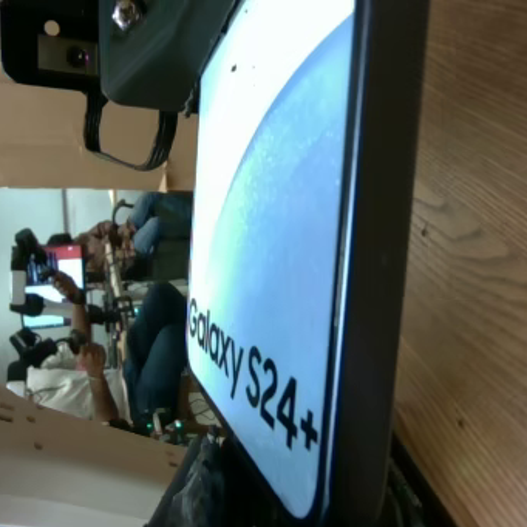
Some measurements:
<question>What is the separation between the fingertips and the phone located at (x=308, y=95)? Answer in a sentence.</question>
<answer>The separation between the fingertips and the phone located at (x=308, y=95) measures 0.07 meters.</answer>
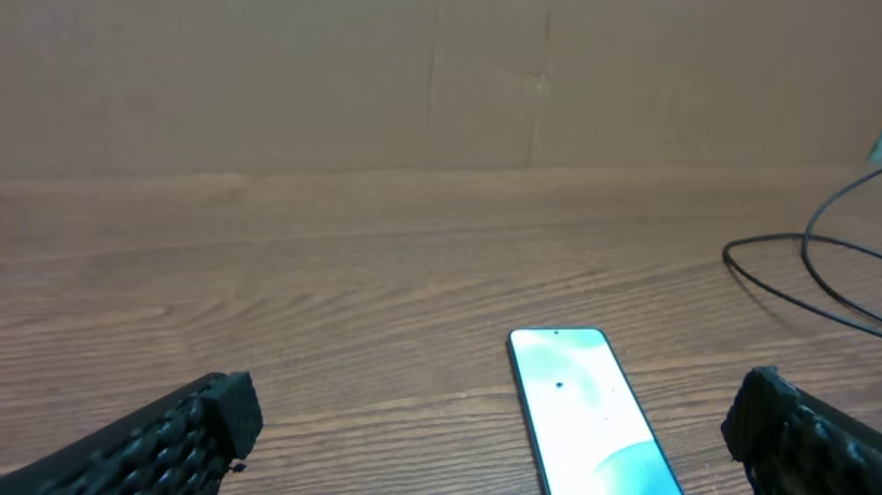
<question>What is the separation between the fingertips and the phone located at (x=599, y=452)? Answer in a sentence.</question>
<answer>The separation between the fingertips and the phone located at (x=599, y=452) measures 0.22 meters.</answer>
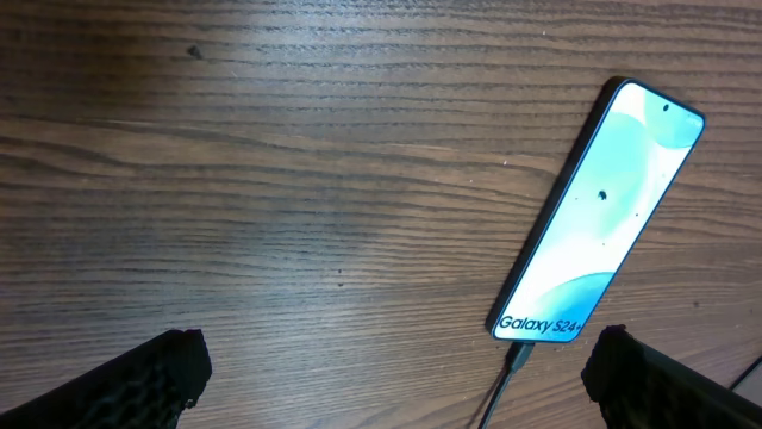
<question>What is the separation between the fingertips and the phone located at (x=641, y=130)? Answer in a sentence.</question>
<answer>The separation between the fingertips and the phone located at (x=641, y=130) measures 0.19 meters.</answer>
